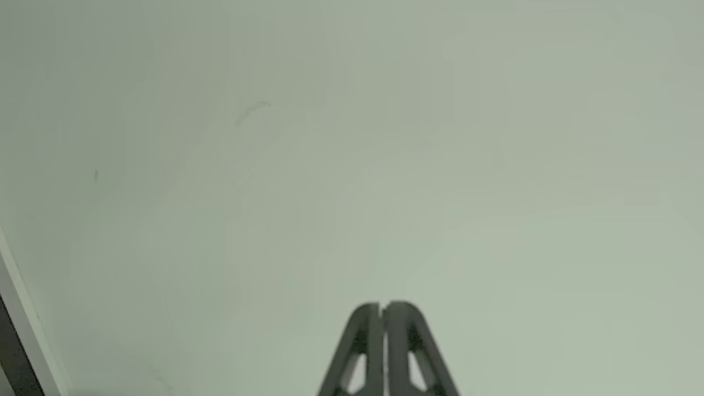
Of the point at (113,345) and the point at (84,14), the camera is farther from the point at (113,345).
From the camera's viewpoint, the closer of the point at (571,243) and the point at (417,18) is the point at (417,18).
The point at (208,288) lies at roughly 0.650 metres from the camera.
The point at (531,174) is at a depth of 0.567 metres.
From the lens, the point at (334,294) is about 0.643 metres away.
